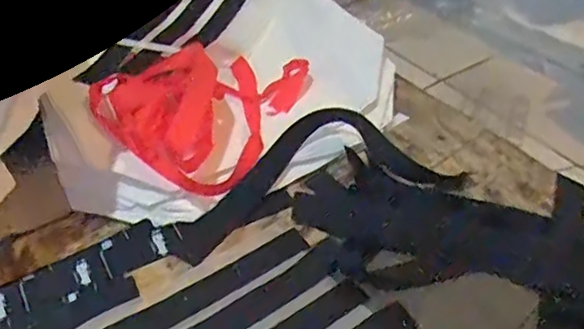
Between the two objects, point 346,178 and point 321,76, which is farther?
point 321,76

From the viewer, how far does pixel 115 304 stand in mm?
450

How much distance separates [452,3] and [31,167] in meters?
1.434

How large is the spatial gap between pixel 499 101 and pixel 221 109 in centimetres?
112.0

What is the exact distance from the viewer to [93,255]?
0.483 metres

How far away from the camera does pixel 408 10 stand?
149.4 cm

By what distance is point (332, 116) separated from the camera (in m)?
0.558

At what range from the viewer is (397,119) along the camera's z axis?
596 millimetres

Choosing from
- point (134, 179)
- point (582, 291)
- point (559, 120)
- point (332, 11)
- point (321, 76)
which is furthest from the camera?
point (559, 120)

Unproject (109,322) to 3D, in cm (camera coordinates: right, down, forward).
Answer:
(-13.5, 11.6, 44.0)

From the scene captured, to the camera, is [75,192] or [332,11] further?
[332,11]

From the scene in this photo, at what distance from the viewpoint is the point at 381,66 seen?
60.2 centimetres

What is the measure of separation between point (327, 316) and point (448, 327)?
8.7 centimetres

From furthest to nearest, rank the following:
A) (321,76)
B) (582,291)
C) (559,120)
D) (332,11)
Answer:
(559,120)
(332,11)
(321,76)
(582,291)

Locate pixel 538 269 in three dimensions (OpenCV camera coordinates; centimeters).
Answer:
(19.0, 8.0, 45.9)

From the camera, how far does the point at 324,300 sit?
0.454m

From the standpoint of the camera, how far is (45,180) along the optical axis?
0.524 m

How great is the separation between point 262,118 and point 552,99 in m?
1.056

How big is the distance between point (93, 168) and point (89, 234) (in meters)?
0.055

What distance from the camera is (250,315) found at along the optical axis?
0.444 meters

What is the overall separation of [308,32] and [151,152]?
26.0 centimetres

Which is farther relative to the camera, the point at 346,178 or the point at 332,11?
the point at 332,11

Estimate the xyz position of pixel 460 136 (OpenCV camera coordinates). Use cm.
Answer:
(16.2, -2.7, 57.2)
